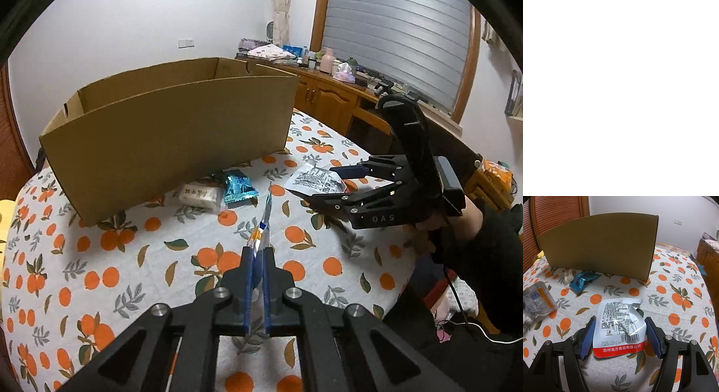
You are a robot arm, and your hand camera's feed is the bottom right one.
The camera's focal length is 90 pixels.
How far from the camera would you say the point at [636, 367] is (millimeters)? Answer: 82 mm.
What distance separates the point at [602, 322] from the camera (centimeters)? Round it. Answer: Looks like 11 cm.
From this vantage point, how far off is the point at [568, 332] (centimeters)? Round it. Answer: The depth is 11 cm.
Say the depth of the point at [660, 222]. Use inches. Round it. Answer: 52 in or so.
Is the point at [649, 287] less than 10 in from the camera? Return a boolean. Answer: true
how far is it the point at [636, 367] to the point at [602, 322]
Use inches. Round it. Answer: Just about 3 in.
